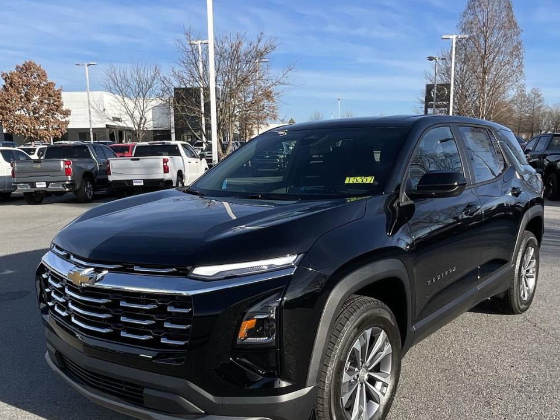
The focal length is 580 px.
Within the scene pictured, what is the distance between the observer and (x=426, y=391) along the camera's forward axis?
12.4ft

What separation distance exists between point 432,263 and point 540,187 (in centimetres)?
287

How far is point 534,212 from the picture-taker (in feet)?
18.2

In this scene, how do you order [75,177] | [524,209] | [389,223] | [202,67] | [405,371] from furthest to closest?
[202,67] > [75,177] > [524,209] > [405,371] > [389,223]

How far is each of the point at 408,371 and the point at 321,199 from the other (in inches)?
63.0

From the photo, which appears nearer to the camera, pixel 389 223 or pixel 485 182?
pixel 389 223

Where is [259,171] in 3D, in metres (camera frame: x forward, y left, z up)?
(4.29, 0.15, 0.28)

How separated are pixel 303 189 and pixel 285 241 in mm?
1068

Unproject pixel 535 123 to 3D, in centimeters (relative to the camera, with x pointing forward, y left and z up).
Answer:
(7267, -3147, 1048)

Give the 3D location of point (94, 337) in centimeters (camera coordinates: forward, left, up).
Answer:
(280, 92, -63)

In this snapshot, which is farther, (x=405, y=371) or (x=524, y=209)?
(x=524, y=209)

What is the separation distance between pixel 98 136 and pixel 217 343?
6999cm

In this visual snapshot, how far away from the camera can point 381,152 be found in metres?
3.76

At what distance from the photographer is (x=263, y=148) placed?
456 centimetres

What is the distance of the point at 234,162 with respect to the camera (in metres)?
4.60

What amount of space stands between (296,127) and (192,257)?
2.30m

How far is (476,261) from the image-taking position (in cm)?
432

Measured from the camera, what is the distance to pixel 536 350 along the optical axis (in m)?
4.56

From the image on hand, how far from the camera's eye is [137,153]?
20.6 metres

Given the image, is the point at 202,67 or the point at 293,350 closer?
the point at 293,350

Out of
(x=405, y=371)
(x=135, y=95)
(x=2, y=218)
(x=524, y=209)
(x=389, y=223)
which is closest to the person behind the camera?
(x=389, y=223)

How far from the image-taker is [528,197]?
5.43 meters

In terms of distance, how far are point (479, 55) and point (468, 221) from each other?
44.0 meters
